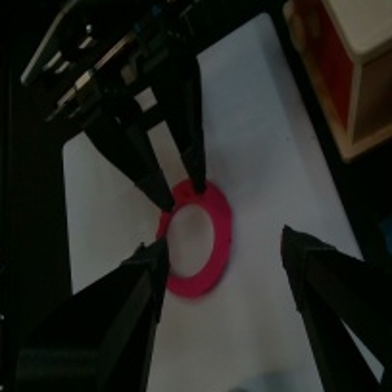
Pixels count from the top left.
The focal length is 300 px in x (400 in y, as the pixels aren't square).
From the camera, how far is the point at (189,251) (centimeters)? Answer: 28.7 cm.
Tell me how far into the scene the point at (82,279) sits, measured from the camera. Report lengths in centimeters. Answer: 33.2 cm.
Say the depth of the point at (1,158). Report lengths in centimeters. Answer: 45.5 cm.
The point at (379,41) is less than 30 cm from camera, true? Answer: Yes.
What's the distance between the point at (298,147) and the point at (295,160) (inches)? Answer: 0.4 in.
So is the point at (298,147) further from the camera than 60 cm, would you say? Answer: No.
